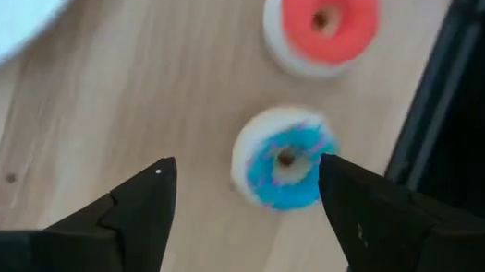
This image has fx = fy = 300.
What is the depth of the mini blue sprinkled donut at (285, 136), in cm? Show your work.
Actual size ~ 5.2 cm
Edge pixels: (263, 206), (300, 108)
Apparent size = sqrt((300 - 263)**2 + (206 - 108)**2) = 105 px
Depth = focal length * actual size / apparent size = 300 * 5.2 / 105 = 14.9 cm
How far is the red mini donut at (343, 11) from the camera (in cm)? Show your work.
Actual size ~ 4.1 cm
Edge pixels: (282, 11), (378, 11)
Apparent size = 378 - 282 = 96 px
Depth = focal length * actual size / apparent size = 300 * 4.1 / 96 = 12.8 cm
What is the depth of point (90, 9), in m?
0.14
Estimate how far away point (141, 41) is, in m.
0.14
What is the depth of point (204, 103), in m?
0.15
